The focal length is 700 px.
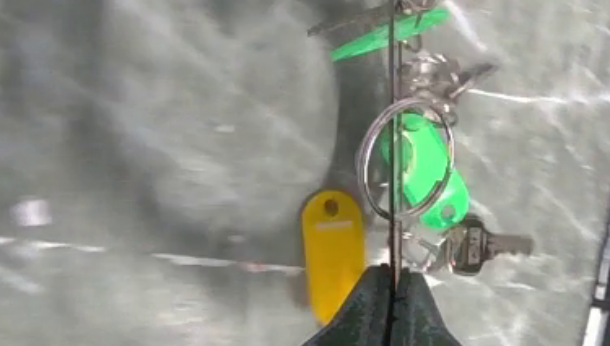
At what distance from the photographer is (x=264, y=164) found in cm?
24.1

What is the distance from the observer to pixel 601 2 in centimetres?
31.0

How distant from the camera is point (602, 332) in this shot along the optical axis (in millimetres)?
340

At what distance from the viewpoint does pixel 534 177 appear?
30.2cm

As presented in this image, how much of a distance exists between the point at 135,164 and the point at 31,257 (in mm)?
38

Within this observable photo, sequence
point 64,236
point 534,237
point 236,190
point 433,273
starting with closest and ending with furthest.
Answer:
point 64,236 → point 236,190 → point 433,273 → point 534,237

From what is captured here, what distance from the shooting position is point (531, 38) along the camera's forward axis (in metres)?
0.292

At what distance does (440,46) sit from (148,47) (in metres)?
0.110

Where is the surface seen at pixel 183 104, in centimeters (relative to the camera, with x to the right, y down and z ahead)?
(-3.6, -2.1, 22.6)

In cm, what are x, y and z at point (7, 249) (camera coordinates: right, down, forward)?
(-8.0, 2.1, 20.8)

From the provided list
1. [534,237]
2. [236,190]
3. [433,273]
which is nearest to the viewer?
[236,190]

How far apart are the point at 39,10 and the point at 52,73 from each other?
1.7cm

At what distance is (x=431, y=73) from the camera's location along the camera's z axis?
0.265 meters

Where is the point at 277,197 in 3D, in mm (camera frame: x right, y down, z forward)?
(-8, 8, 244)

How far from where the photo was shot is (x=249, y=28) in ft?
0.764

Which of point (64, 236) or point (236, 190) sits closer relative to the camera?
point (64, 236)

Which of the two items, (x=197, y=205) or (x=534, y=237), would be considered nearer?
(x=197, y=205)

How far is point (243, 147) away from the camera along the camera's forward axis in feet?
0.777

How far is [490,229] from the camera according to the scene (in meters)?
0.293

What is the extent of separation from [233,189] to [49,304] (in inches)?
2.49

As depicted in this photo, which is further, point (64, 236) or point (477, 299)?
point (477, 299)

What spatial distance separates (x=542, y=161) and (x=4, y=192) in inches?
8.30

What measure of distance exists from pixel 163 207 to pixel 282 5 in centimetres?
7.5
